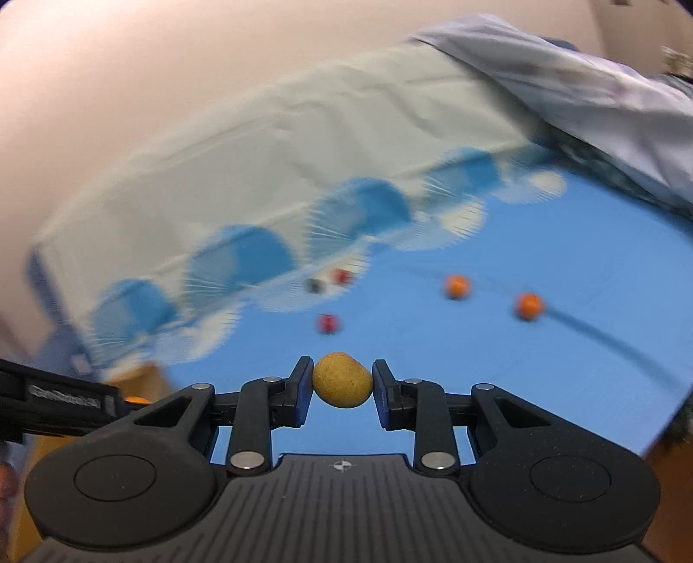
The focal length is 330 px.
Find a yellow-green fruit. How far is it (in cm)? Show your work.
Position in the image: (342, 382)
Edge pixels: (326, 402), (356, 361)
Apparent span = √((356 − 326)² + (402 − 361)²) = 51 px
Actual span ≈ 2.1 cm
Depth = focal length × actual span / apparent span = 330 × 2.1 / 51 = 13.6 cm
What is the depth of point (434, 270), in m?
0.577
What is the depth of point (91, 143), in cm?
61.5
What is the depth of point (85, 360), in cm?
62.5
